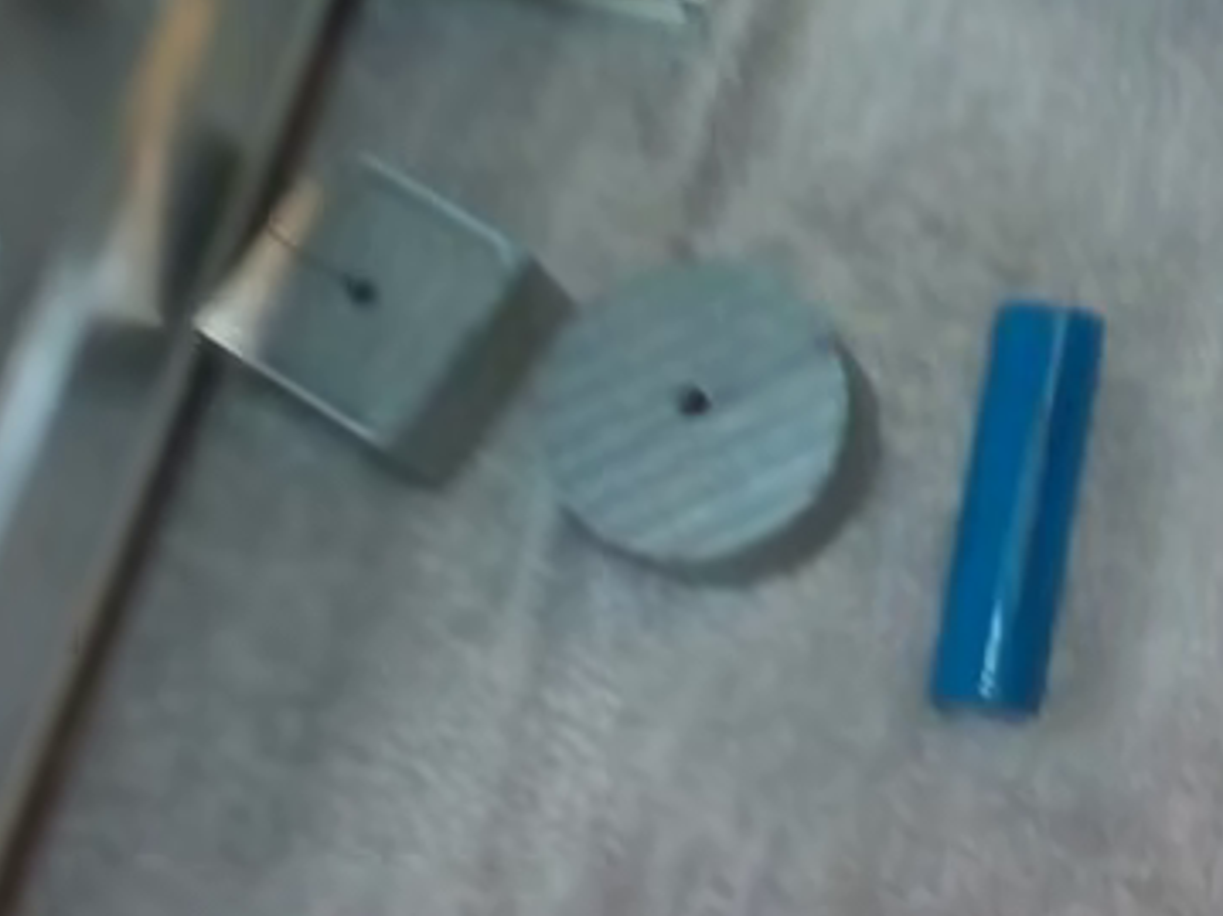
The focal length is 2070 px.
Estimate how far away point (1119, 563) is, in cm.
33.1
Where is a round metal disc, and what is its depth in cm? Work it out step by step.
Pixel: (700, 396)
Endpoints: (551, 461), (861, 383)
Apparent span = √((861 − 551)² + (461 − 383)²) = 320 px
Real span ≈ 5.0 cm
Depth = focal length × real span / apparent span = 2070 × 5.0 / 320 = 32.3 cm
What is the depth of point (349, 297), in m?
0.333
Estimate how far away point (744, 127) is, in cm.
36.1
